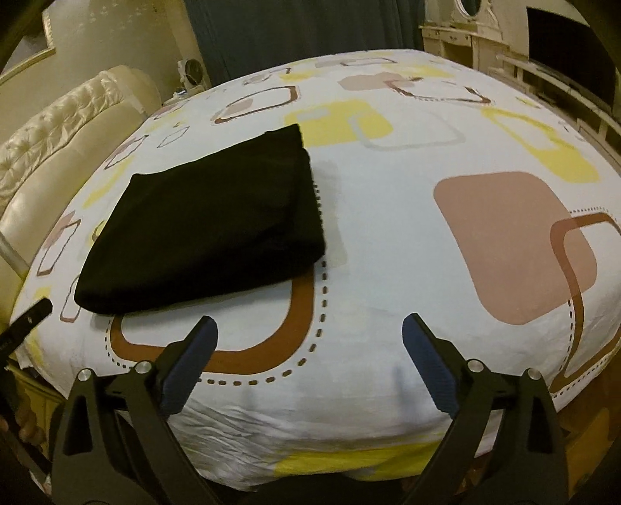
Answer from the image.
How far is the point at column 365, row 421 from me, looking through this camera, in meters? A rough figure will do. 0.12m
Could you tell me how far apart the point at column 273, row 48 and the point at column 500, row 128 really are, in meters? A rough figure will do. 2.71m
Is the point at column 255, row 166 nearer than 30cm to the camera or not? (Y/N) Y
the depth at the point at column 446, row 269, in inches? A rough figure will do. 7in
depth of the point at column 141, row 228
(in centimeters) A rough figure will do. 21cm
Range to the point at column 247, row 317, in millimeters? 177mm
